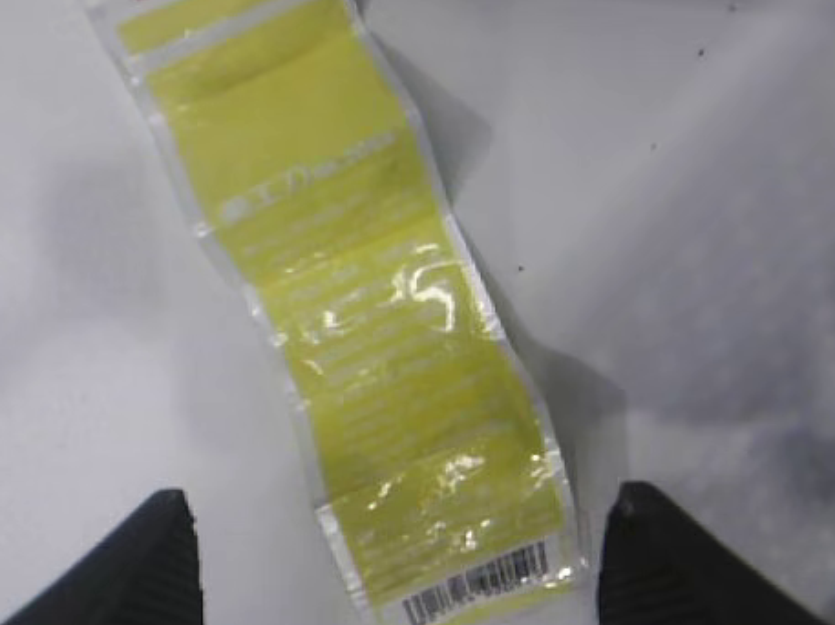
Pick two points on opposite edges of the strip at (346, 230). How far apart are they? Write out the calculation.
Physical size: about 3.7 cm
Endpoints: (238, 283), (439, 186)
Apparent size = sqrt((439 - 238)^2 + (283 - 186)^2) = 223 px
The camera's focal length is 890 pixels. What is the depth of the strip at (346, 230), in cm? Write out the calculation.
Distance from the camera = focal length * physical size / apparent size = 890 * 3.7 / 223 = 14.8 cm
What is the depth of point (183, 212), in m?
0.148
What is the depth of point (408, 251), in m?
0.149
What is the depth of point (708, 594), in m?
0.088
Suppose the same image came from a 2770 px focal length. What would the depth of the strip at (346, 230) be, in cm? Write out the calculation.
Distance from the camera = focal length * physical size / apparent size = 2770 * 3.7 / 223 = 46.0 cm
